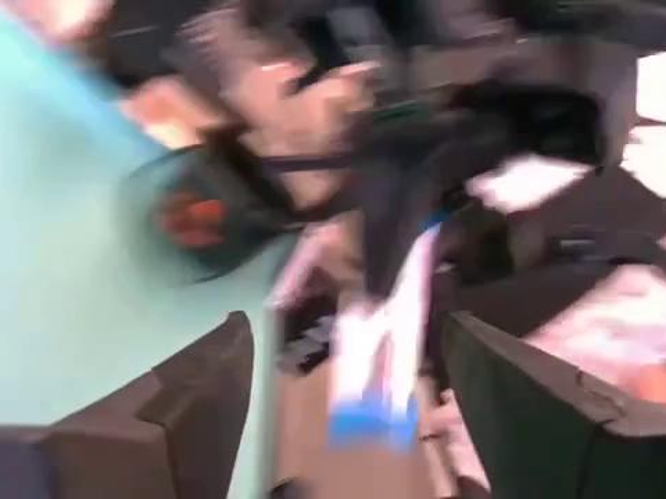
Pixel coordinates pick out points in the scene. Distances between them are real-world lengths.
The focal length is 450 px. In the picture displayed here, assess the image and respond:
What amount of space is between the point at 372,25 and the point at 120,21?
1.787 feet

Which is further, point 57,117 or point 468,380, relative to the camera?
point 57,117

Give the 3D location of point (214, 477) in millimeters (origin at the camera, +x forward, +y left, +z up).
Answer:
(76, 21, -39)

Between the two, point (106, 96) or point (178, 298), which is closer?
point (178, 298)

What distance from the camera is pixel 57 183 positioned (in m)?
0.503

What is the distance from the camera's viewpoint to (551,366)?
7.8 centimetres

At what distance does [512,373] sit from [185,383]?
5.4 cm

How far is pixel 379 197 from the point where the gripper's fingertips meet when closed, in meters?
0.085

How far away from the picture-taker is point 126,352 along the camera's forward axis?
1.406 ft

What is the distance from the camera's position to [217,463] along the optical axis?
0.250 ft

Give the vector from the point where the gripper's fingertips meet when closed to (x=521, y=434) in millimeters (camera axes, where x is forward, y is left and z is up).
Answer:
(-34, -27, -11)

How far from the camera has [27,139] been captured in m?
0.509

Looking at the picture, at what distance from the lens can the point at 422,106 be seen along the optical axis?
177 millimetres

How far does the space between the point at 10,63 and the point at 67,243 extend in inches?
11.94

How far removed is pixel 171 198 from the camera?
53.8cm

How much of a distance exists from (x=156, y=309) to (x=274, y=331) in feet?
0.627

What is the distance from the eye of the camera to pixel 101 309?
440 mm

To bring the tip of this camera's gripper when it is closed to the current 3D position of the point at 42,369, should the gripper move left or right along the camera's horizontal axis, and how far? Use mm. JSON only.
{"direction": "left", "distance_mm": 244}

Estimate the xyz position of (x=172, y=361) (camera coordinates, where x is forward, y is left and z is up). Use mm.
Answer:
(77, 28, -20)

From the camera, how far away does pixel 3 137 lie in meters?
0.483

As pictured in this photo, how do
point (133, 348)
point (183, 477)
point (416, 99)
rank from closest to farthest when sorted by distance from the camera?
point (183, 477) → point (416, 99) → point (133, 348)

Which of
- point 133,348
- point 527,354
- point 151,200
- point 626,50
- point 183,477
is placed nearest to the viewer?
point 183,477

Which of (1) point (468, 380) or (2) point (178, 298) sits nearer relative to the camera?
(1) point (468, 380)

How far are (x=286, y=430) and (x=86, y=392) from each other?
0.247 m

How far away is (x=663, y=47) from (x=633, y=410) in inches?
8.34

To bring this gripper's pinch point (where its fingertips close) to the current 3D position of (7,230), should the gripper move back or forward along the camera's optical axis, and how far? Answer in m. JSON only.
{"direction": "forward", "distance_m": 0.303}

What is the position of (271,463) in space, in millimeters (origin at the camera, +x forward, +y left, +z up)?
(475, 67, -230)
